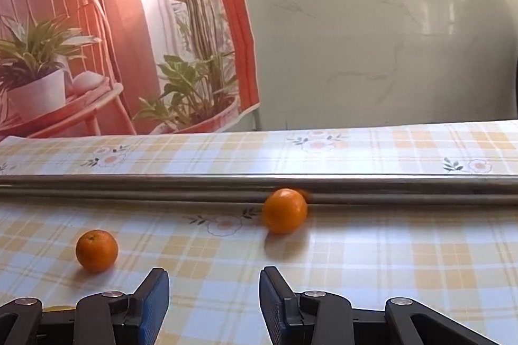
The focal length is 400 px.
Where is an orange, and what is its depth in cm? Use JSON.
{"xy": [283, 211], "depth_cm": 32.0}
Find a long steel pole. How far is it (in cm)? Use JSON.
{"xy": [321, 189], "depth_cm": 33.9}
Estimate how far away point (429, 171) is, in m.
0.361
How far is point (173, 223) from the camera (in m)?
0.375
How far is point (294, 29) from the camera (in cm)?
128.9
